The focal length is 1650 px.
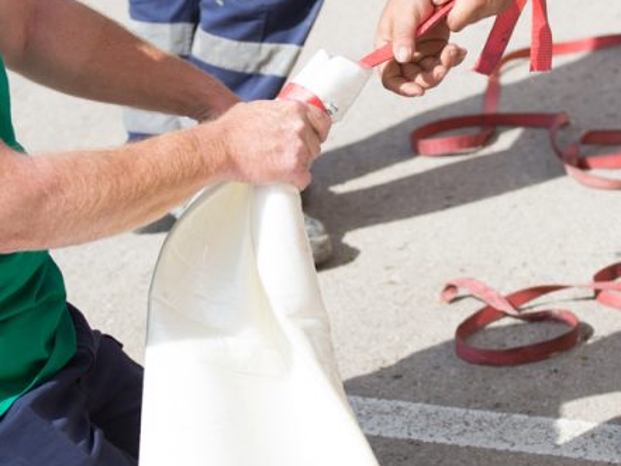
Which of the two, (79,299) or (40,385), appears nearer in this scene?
(40,385)

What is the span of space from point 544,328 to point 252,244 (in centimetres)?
121

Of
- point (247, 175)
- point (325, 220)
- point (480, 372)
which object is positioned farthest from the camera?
point (325, 220)

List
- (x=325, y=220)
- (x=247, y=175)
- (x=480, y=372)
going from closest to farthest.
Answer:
(x=247, y=175)
(x=480, y=372)
(x=325, y=220)

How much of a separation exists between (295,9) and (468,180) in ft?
2.33

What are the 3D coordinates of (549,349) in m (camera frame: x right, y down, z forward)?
(0.52, 0.25, 3.59)

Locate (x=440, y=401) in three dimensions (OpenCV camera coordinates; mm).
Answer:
(273, 354, 3487)

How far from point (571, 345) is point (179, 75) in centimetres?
115

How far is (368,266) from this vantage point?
4.09 meters

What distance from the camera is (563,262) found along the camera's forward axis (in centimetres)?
398

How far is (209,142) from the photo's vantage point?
2.57 metres

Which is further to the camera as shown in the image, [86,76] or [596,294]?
[596,294]

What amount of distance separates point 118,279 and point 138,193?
5.54 feet

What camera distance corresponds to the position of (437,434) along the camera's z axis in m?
3.37

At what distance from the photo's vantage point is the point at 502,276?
3960 mm

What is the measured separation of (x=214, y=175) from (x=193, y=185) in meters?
0.04

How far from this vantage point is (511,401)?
3463mm

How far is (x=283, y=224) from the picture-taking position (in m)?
2.69

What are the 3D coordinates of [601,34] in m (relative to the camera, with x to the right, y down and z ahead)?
(0.93, -0.63, 5.22)

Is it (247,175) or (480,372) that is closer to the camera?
(247,175)

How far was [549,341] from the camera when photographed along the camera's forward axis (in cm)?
359

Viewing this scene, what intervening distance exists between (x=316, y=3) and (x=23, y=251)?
181cm

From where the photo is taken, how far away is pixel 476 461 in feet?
10.7
